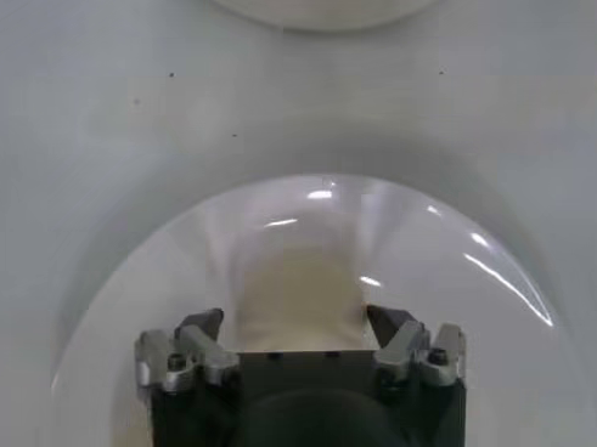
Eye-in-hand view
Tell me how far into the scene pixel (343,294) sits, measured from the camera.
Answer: 253 mm
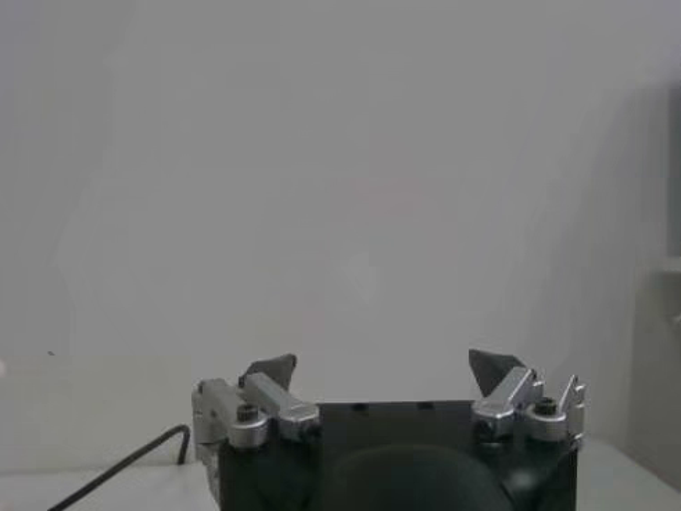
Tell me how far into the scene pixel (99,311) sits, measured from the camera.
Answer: 521 mm
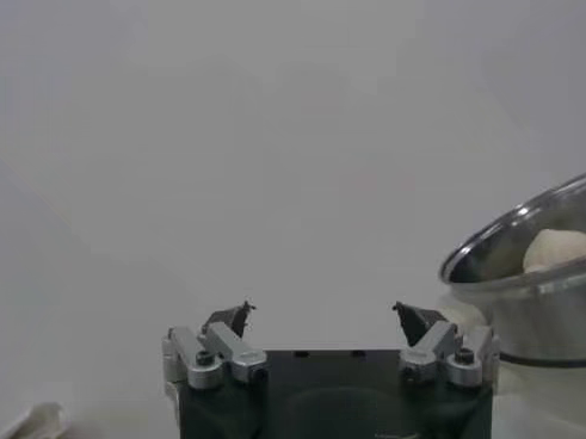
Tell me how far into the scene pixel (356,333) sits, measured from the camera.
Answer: 604 mm
